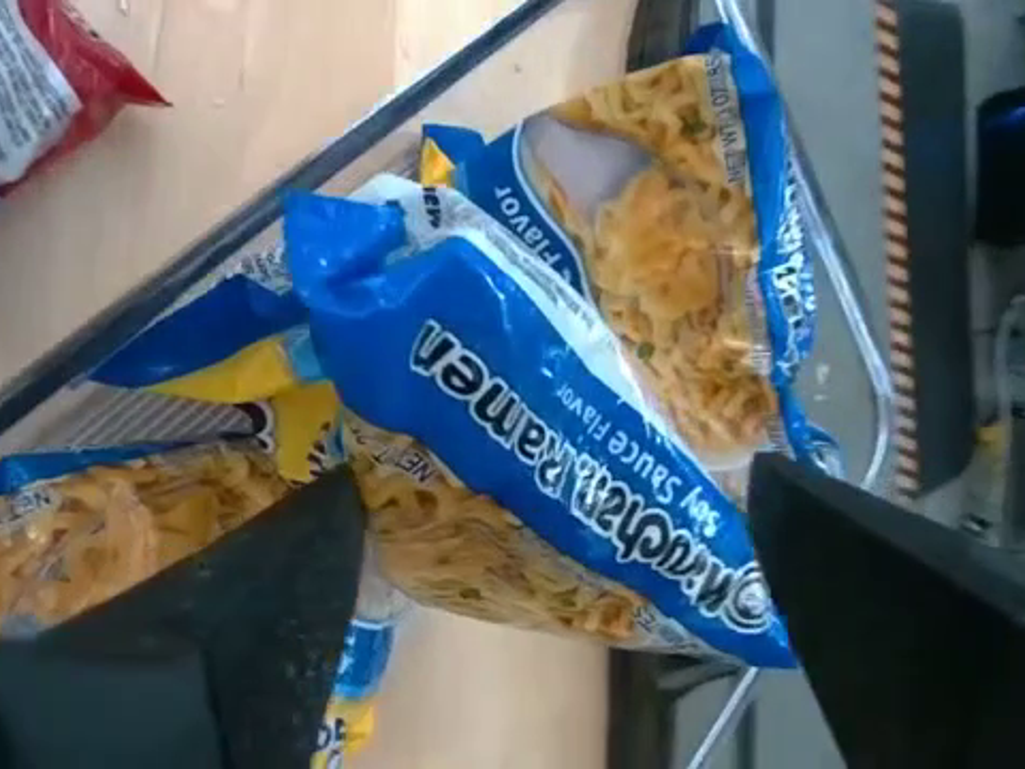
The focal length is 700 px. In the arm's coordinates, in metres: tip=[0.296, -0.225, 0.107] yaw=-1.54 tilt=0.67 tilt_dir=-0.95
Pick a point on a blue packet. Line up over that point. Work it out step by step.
Blue packet: at (554, 522)
Going straight down, the gripper lands at: (546, 501)
Gap right in the image ~ -0.007 m
Gap up in the image ~ -0.001 m
Image right, in the arm's axes = (cos(yaw), sin(yaw)) = (cos(-1.54), sin(-1.54)) = (0.031, -1.000)
Image up, in the arm's axes = (-sin(yaw), cos(yaw)) = (1.000, 0.031)
Move = gap right * image right + gap up * image up = -0.007 * (0.031, -1.000) + (-0.001) * (1.000, 0.031) = (-0.001, 0.007) m
New position = tip + move = (0.296, -0.225) + (-0.001, 0.007) = (0.295, -0.218) m
Distance to move = sqrt((-0.001)**2 + 0.007**2) = 0.007 m
Lined up before moving (within 0.02 m)? 0.007 < 0.02, so yes
